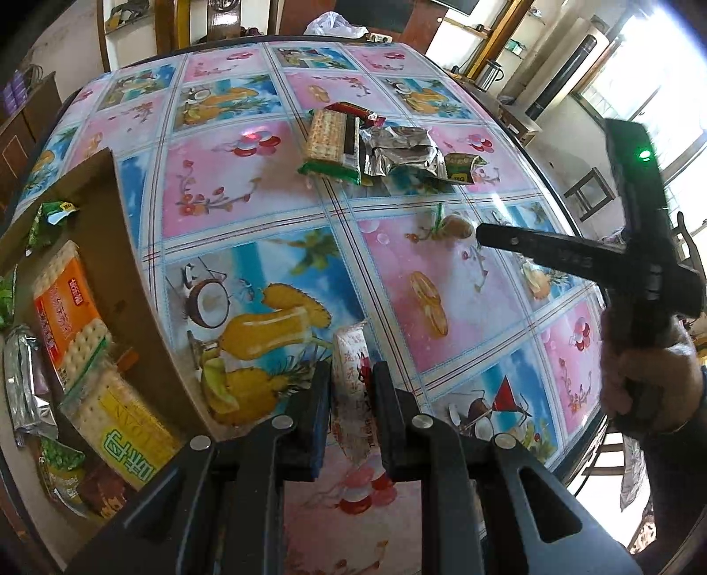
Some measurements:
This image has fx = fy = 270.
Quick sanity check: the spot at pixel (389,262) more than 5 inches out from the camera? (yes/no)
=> Yes
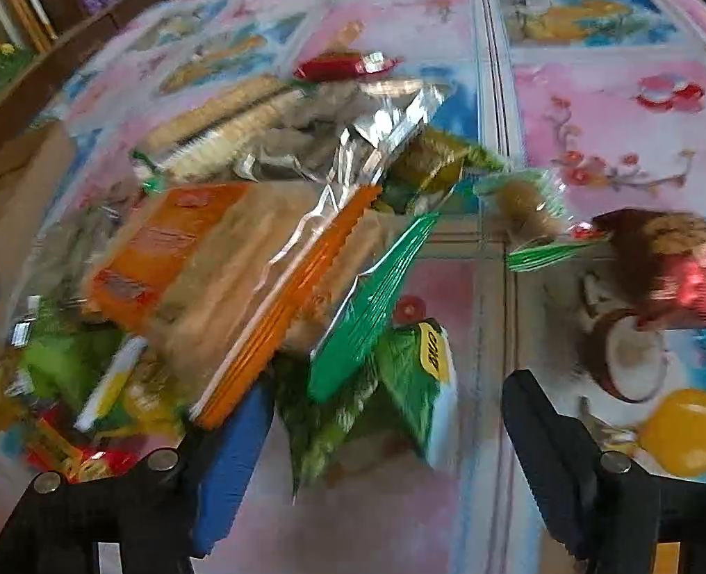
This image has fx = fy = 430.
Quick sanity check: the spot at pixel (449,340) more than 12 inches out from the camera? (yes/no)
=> No
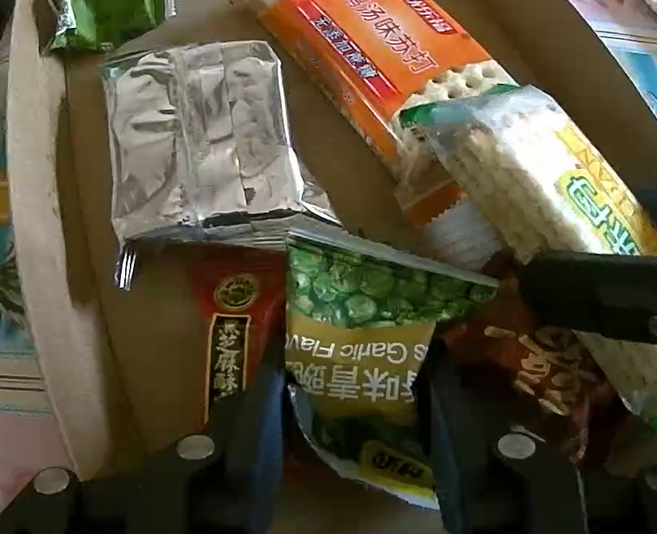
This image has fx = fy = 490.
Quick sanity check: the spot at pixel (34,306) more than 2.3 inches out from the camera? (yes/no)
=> Yes
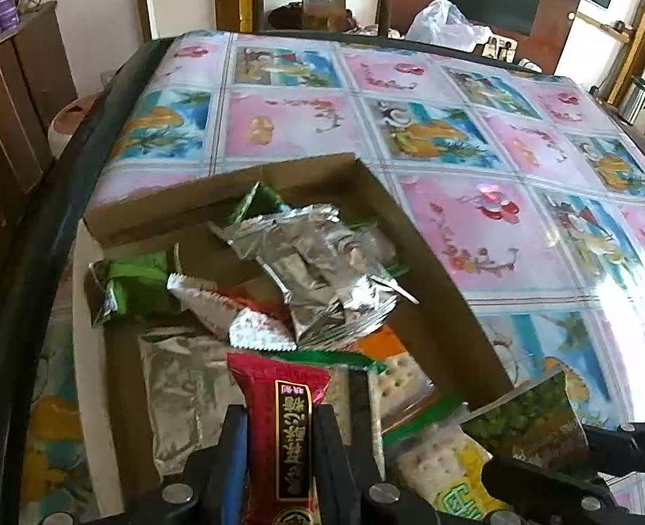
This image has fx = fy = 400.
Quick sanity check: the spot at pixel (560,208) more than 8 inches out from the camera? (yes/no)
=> Yes
